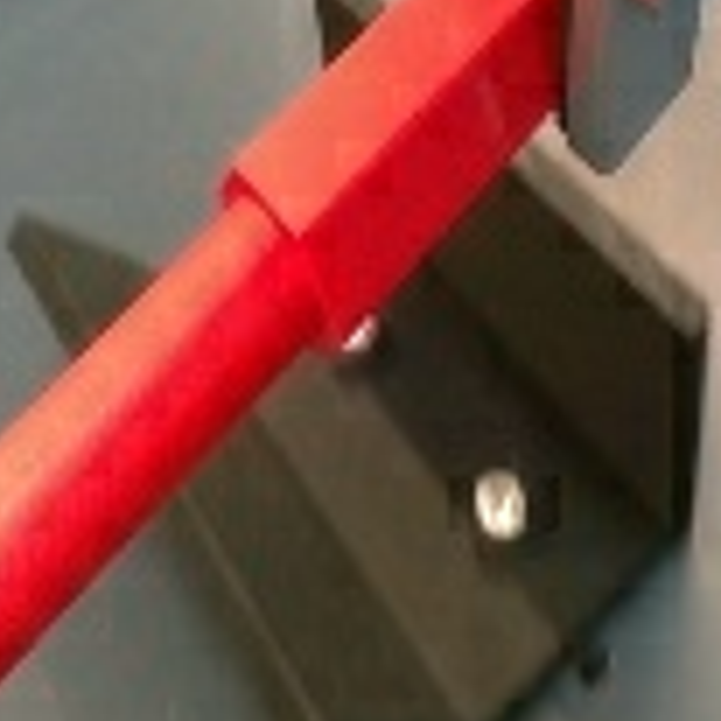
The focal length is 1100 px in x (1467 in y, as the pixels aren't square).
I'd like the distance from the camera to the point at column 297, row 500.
22.1 cm.
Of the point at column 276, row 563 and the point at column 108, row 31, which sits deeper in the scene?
The point at column 108, row 31.
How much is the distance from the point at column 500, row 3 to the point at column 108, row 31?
22.9 cm.
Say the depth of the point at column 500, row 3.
13.4 cm.
